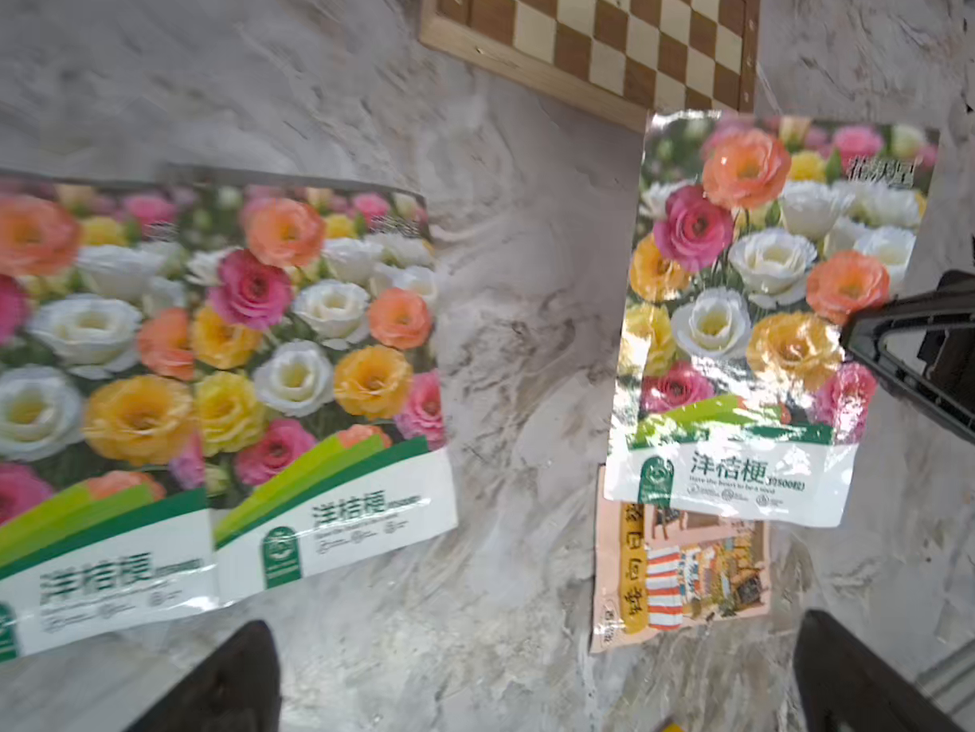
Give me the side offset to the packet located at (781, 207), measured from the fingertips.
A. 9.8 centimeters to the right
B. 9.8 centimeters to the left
A.
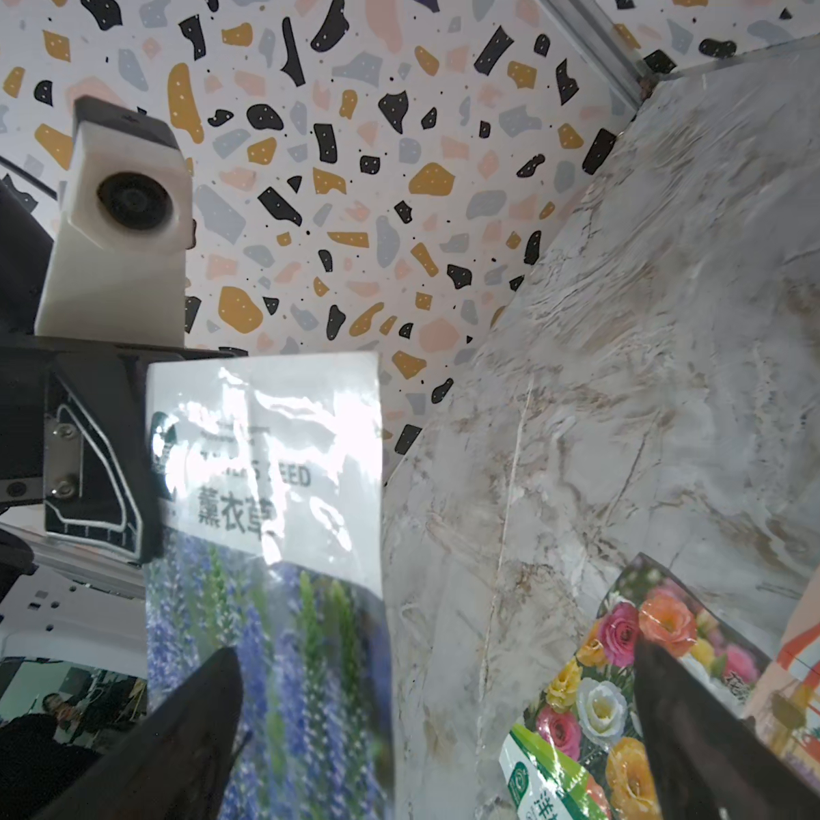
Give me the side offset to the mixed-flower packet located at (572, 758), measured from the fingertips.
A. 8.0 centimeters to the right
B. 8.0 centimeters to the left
A.
